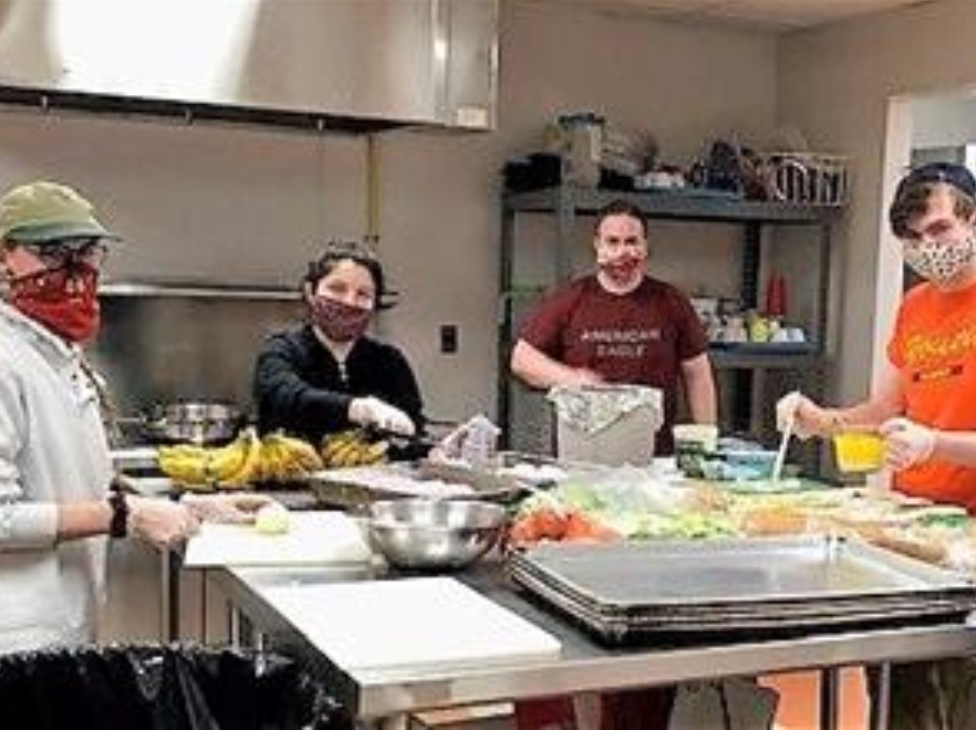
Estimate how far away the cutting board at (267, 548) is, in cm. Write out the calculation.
Edges: (186, 542), (368, 539)
Actual size ≈ 25.8 cm
Size in pixels = √((368 - 186)² + (542 - 539)²) = 182 px
Focal length ≈ 1430 px
Distance from the camera = focal length × actual size / size in pixels = 1430 × 25.8 / 182 = 202.7 cm
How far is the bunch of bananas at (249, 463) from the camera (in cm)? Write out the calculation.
Edges: (158, 467), (317, 452)
Actual size ≈ 30.6 cm
Size in pixels = √((317 - 158)² + (467 - 452)²) = 160 px
Distance from the camera = focal length × actual size / size in pixels = 1430 × 30.6 / 160 = 273.5 cm
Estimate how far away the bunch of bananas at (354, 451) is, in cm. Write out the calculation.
Edges: (319, 451), (390, 444)
Actual size ≈ 14.3 cm
Size in pixels = √((390 - 319)² + (451 - 444)²) = 71 px
Distance from the camera = focal length × actual size / size in pixels = 1430 × 14.3 / 71 = 288.0 cm
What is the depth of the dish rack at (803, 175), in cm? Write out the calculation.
Edges: (768, 171), (849, 175)
Actual size ≈ 28.8 cm
Size in pixels = √((849 - 768)² + (175 - 171)²) = 81 px
Distance from the camera = focal length × actual size / size in pixels = 1430 × 28.8 / 81 = 508.4 cm
